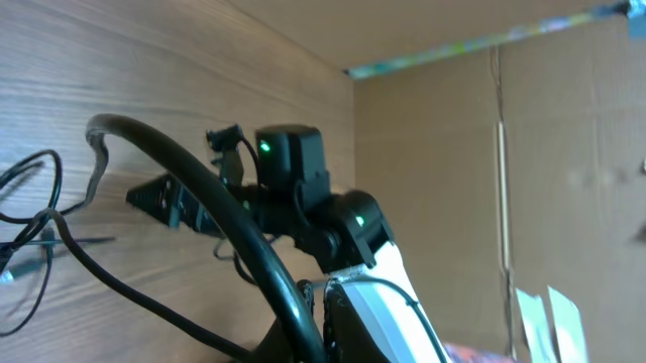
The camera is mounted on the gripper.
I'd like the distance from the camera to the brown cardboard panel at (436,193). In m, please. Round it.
Roughly 0.95 m.

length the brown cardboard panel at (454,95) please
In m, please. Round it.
Roughly 0.42 m.

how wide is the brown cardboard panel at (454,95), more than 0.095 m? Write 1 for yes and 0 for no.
1

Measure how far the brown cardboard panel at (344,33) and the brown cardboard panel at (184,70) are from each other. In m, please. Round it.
Roughly 0.43 m.

